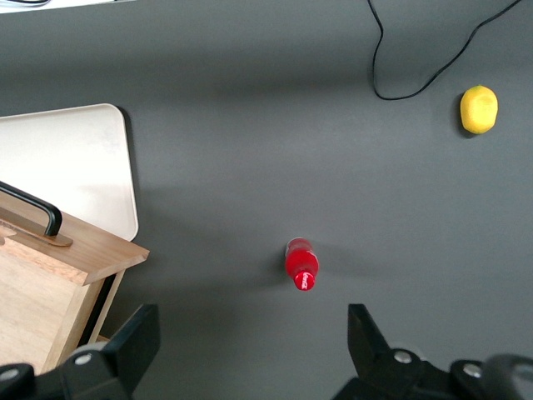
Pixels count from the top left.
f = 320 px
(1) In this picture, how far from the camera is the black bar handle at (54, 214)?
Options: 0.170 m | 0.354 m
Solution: 0.354 m
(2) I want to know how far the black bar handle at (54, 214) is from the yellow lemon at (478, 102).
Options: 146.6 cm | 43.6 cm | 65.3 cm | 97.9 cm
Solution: 65.3 cm
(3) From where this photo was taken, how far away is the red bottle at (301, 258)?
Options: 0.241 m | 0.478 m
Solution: 0.478 m
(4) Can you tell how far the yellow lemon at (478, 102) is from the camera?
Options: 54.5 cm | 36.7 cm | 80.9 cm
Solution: 54.5 cm
